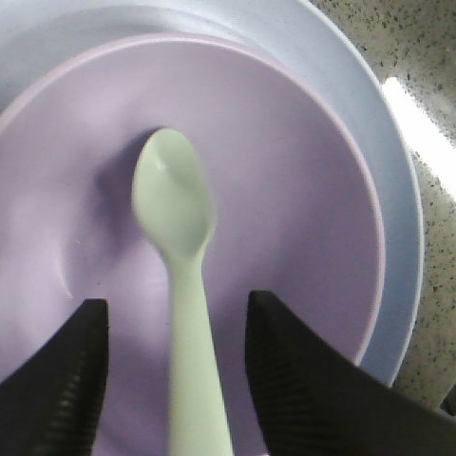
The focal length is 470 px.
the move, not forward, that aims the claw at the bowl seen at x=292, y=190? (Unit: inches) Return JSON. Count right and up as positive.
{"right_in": 1.7, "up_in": 0.7}
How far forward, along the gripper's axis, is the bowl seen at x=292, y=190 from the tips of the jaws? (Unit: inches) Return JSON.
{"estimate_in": 2.2}
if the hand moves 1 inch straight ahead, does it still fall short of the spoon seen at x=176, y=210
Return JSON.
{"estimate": true}
